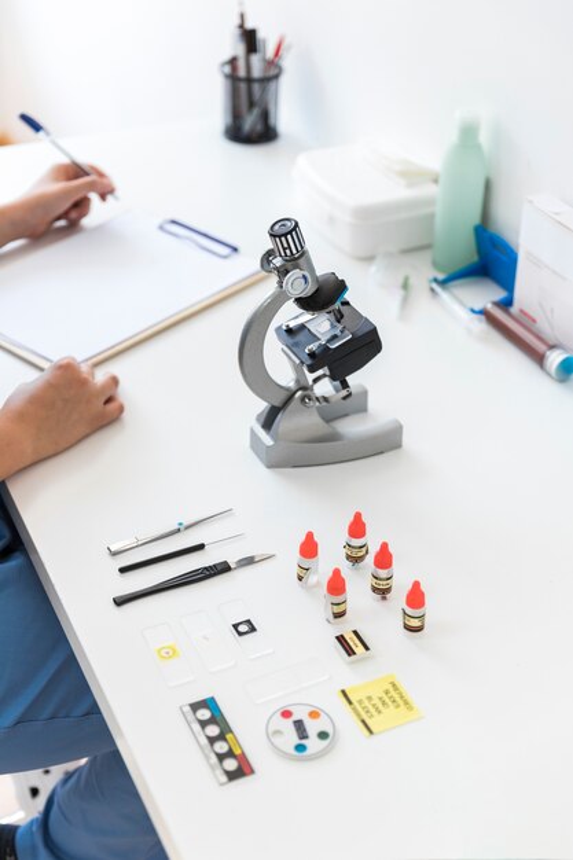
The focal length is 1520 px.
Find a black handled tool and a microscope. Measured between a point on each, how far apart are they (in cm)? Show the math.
Black handled tool: at (191, 577), depth ≈ 120.1 cm
Microscope: at (311, 364), depth ≈ 125.4 cm
Gap in the image plane ≈ 19.5 cm
Depth gap = 125.4 - 120.1 = 5.3 cm
Distance = sqrt(gap in the image plane^2 + depth gap^2) = sqrt(19.5^2 + 5.3^2) = 20.2 cm
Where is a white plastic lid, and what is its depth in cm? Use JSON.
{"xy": [360, 186], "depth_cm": 161.4}
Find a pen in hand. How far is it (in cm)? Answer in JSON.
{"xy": [57, 146], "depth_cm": 170.4}
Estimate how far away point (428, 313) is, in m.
1.511
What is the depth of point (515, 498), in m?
1.276
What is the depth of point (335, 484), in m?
1.293
